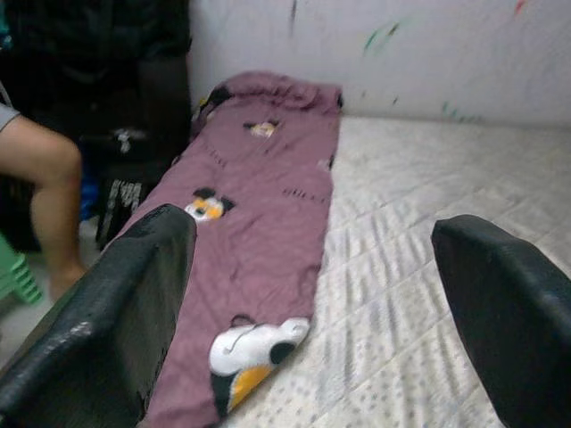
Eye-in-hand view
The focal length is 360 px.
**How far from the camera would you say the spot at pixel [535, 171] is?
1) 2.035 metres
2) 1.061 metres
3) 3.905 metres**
2

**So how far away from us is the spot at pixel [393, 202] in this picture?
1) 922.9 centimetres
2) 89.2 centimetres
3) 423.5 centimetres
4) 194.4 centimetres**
2

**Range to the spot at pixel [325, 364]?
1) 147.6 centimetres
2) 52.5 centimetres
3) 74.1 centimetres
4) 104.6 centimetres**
2

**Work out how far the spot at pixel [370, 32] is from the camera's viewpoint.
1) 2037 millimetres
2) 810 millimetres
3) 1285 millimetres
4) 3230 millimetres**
3

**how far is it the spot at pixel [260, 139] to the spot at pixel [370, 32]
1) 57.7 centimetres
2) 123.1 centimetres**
1

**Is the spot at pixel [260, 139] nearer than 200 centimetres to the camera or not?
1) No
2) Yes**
2

